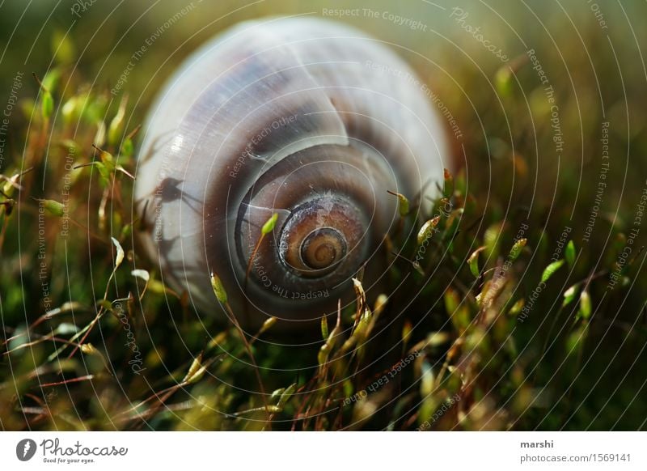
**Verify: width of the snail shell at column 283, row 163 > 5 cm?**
No

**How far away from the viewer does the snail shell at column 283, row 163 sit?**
9.1 cm

